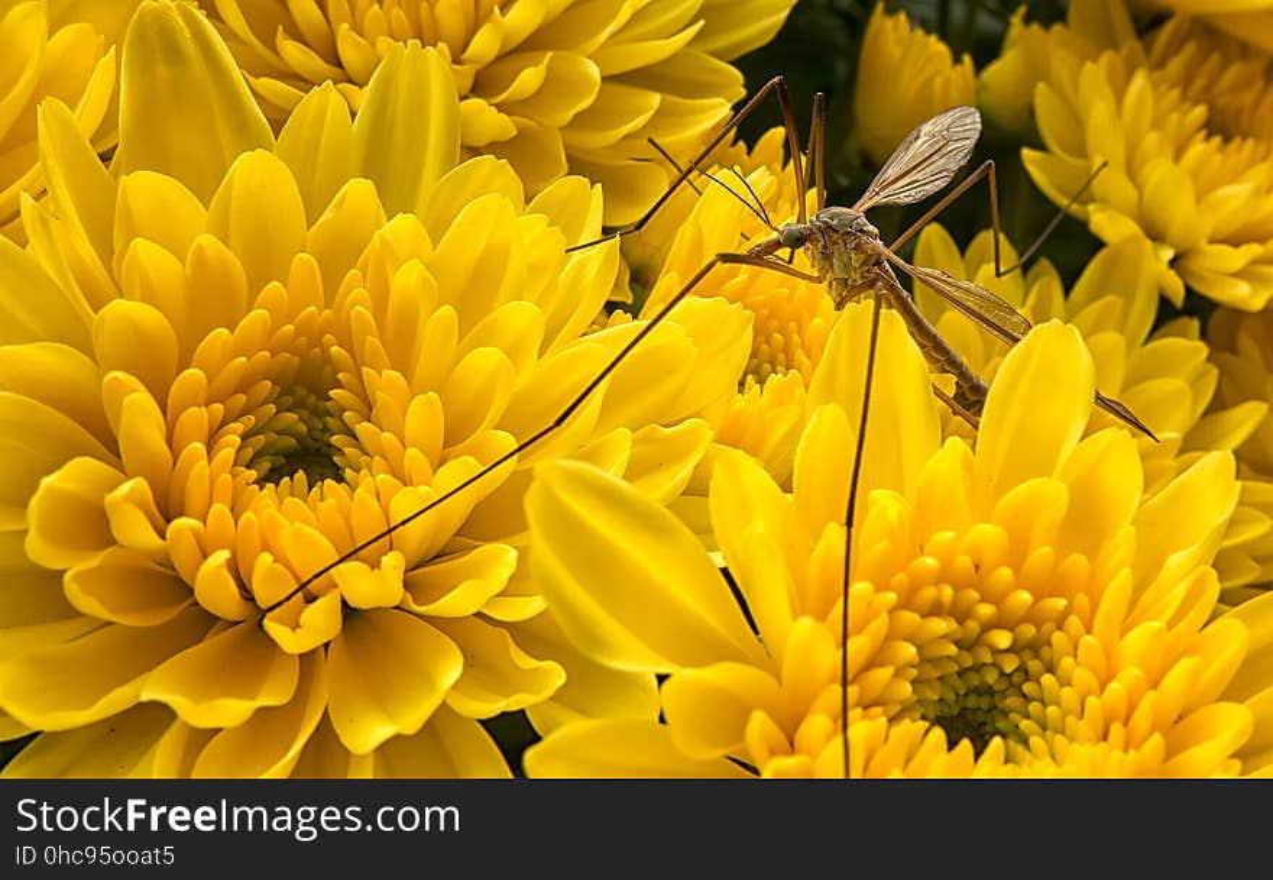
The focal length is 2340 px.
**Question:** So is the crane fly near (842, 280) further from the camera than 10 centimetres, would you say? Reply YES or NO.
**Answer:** YES.

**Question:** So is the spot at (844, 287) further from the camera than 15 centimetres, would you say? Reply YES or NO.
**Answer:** YES.

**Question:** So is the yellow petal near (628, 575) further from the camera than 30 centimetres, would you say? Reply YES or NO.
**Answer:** NO.

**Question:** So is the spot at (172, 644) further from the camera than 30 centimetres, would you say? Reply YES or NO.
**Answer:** NO.

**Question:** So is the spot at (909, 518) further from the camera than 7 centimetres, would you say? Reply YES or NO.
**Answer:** YES.

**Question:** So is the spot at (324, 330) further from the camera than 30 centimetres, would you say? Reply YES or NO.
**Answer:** NO.

